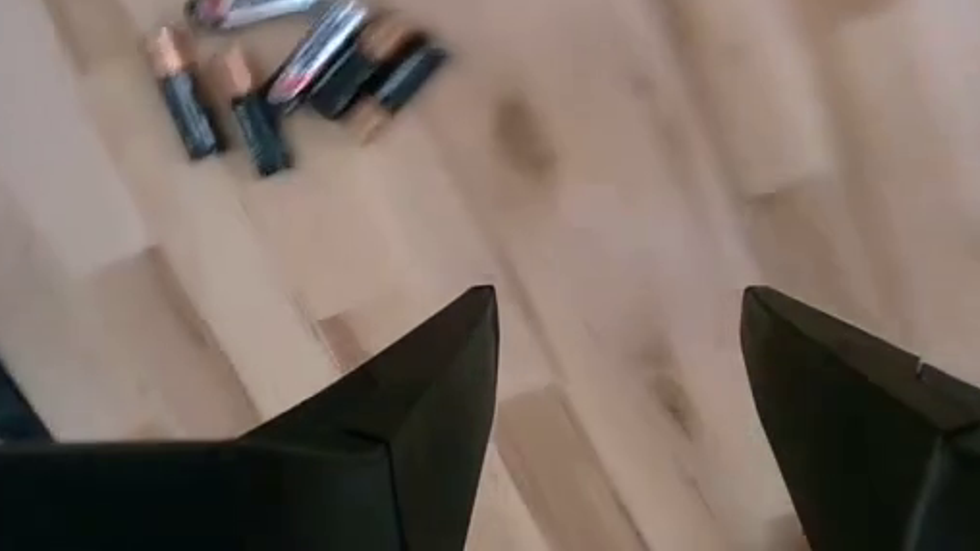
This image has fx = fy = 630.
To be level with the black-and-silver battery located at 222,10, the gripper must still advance 6 inches.
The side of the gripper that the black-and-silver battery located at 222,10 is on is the left.
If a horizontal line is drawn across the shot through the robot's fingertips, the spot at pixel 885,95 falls above it.
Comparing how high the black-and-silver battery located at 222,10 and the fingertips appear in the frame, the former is higher.
